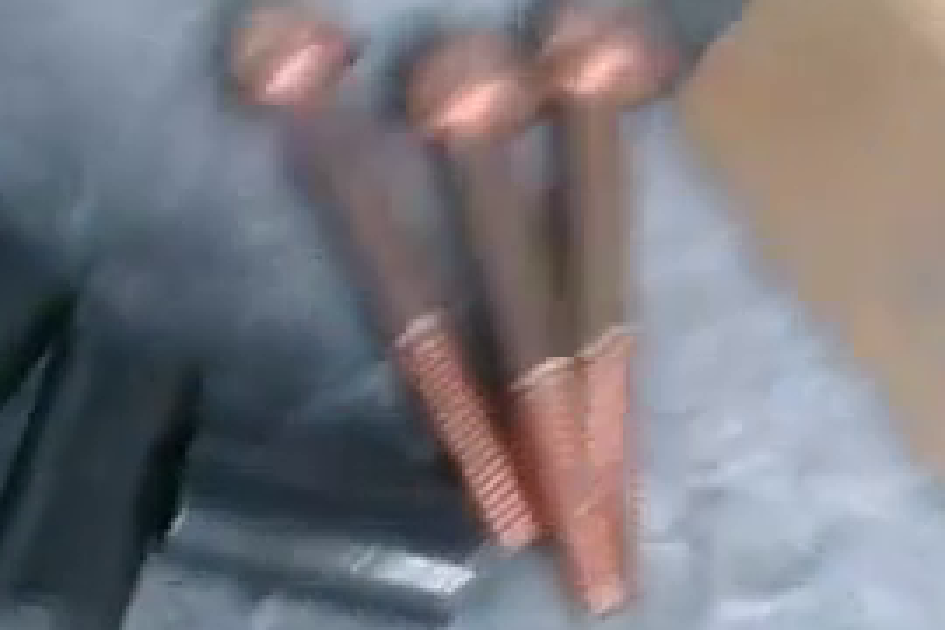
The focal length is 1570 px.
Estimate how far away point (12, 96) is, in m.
0.200
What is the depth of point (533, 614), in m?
0.193
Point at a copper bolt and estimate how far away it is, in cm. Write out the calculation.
Pixel: (474, 99)
Edges: (454, 35), (617, 604)
Apparent span = sqrt((617 - 454)^2 + (604 - 35)^2) = 592 px
Real span: about 7.4 cm
Depth = focal length * real span / apparent span = 1570 * 7.4 / 592 = 19.6 cm
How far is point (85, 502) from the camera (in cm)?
17.3
